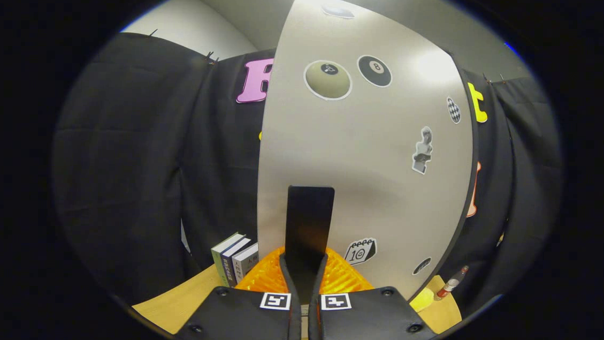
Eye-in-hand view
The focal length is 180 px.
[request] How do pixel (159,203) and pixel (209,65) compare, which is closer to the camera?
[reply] Pixel (159,203)
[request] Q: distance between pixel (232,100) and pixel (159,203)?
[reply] ~0.684 meters
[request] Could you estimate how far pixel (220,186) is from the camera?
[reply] ~0.766 meters
